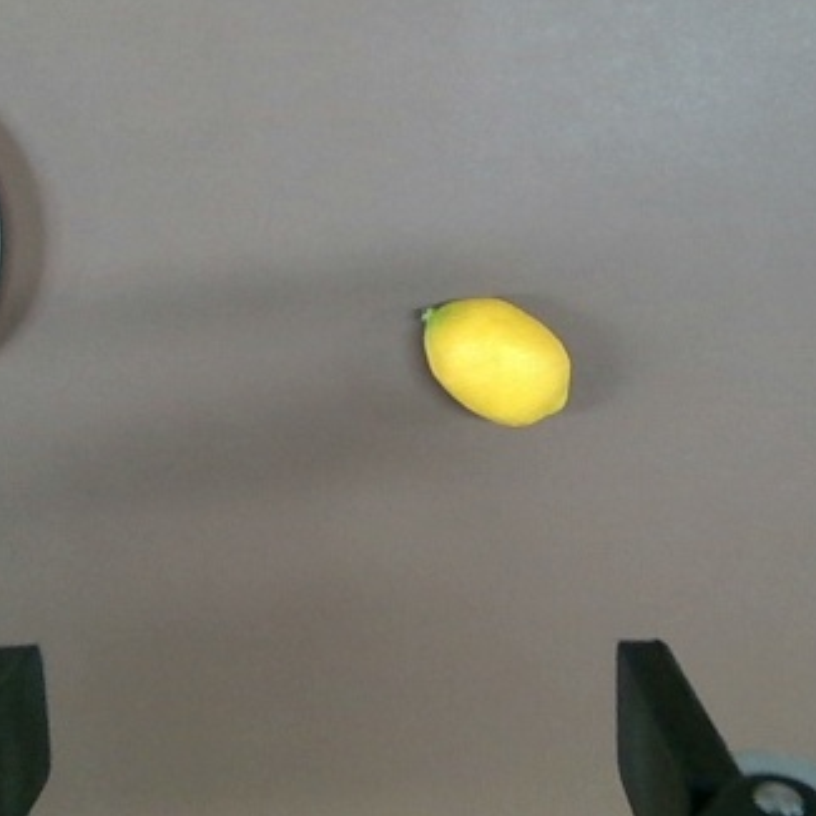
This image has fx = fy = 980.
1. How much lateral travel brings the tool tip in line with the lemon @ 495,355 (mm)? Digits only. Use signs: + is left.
-67
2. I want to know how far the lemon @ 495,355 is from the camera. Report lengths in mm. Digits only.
527
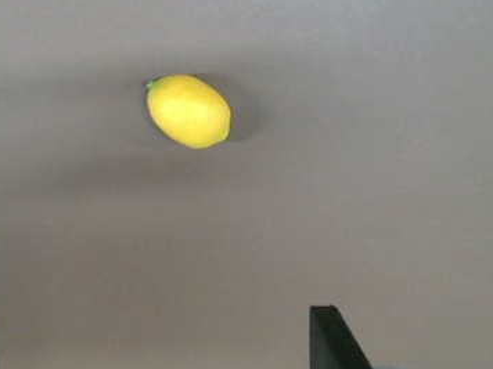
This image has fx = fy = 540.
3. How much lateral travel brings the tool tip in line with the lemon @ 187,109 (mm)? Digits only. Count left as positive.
-13
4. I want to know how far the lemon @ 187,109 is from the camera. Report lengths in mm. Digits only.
505
